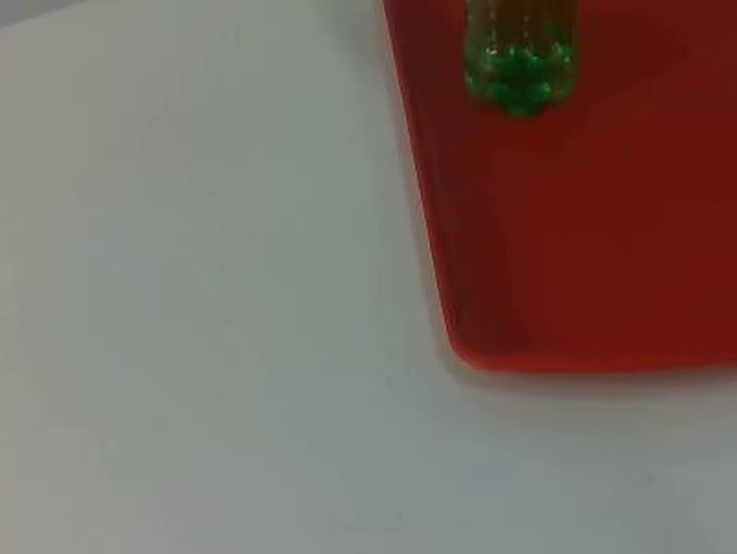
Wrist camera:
Is the spot at (534, 251) located more distant from the camera compared to the spot at (176, 21)? Return JSON. Answer: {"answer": false}
Is the spot at (6, 467) located more distant from the camera compared to the spot at (608, 141)? Return JSON. Answer: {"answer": false}
Any idea how far the spot at (390, 342) is from the spot at (6, 467)? In cm, please. Return JSON. Answer: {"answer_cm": 17.6}
Please report the distance between the lens and the tray at (723, 211). In cm, please. Return JSON. Answer: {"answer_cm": 54.6}
Estimate how far the tray at (723, 211) lies from the spot at (534, 251) in the physical scene. In cm, please. Return JSON. Answer: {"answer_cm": 9.5}
Estimate depth: the spot at (77, 249). In cm, please. Return JSON. Answer: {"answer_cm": 58.4}
